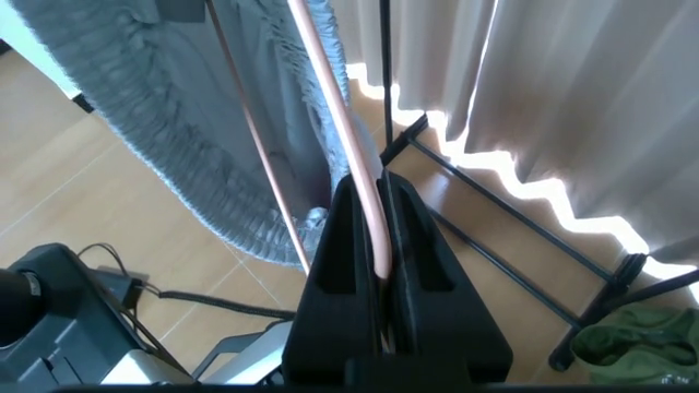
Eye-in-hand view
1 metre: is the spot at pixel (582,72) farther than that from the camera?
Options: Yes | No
No
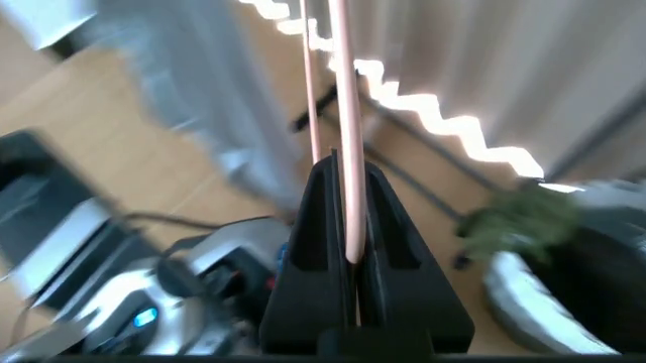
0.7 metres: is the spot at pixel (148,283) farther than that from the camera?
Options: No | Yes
No
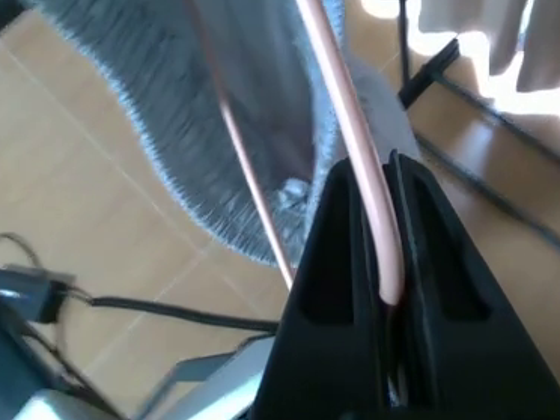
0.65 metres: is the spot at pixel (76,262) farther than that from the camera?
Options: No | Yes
Yes
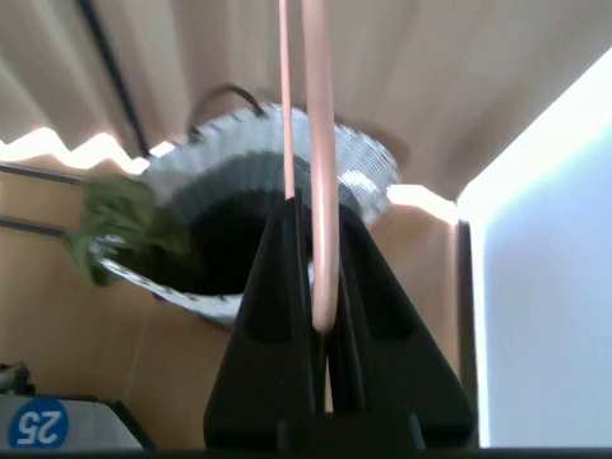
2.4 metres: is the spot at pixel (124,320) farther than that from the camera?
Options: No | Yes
No
